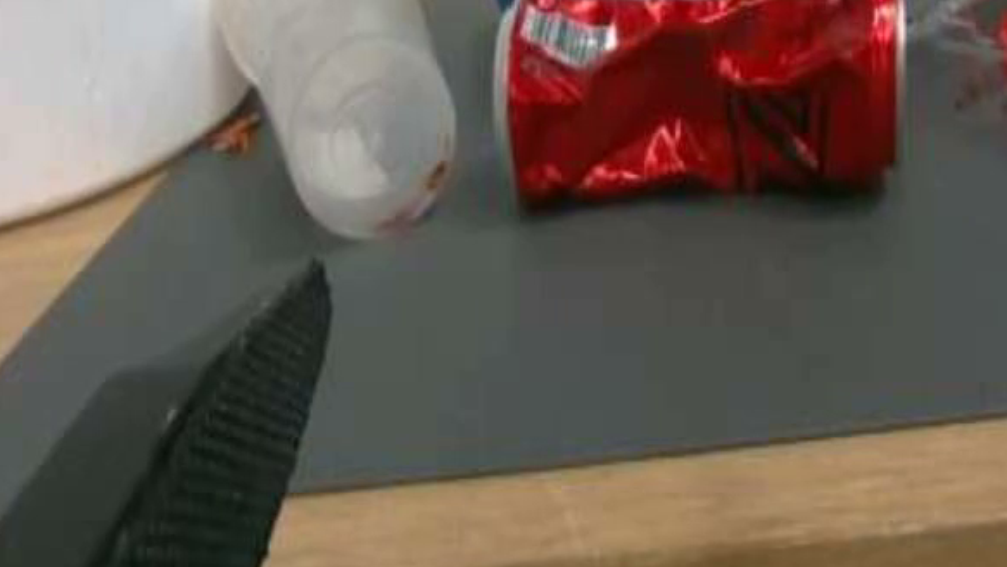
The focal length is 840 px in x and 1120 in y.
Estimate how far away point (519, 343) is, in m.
0.243
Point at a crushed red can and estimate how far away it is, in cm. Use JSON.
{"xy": [767, 85], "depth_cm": 27.4}
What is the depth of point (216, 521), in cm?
8.9
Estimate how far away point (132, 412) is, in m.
0.086
